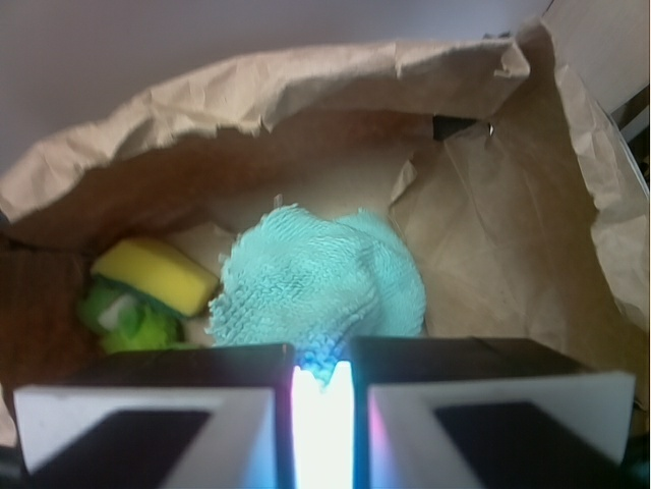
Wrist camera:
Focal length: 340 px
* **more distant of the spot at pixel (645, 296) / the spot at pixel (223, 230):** spot at pixel (223, 230)
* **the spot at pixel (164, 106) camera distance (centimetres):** 13.2
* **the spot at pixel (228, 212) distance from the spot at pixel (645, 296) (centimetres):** 21.9
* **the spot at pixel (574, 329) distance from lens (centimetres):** 17.9
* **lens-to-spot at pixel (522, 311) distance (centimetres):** 20.2
